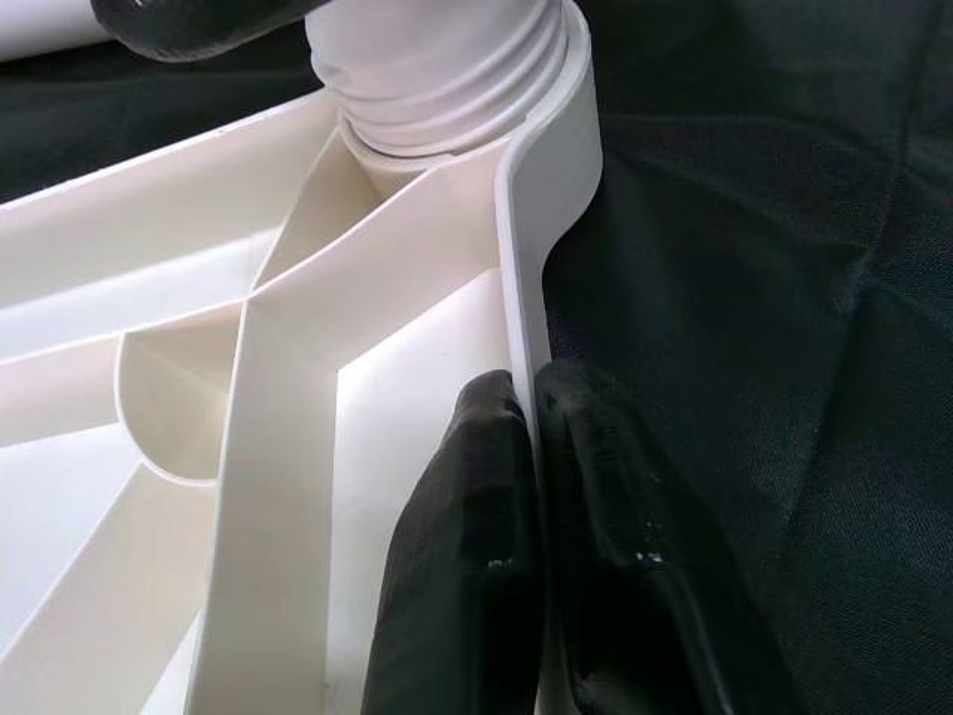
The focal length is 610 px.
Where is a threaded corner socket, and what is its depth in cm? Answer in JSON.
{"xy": [448, 88], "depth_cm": 11.7}
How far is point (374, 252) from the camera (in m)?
0.139
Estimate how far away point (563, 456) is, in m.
0.071
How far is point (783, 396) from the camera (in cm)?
12.0
